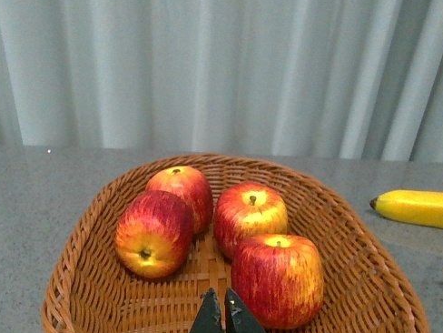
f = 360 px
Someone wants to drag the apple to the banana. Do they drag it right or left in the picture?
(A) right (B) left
A
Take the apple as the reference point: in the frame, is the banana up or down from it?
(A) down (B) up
B
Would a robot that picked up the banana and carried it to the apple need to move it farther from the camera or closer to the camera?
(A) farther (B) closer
B
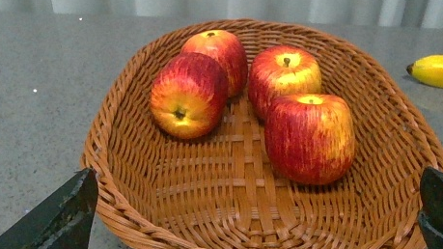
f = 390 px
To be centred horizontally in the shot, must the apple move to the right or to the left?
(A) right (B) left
B
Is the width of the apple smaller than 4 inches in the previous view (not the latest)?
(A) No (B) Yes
B
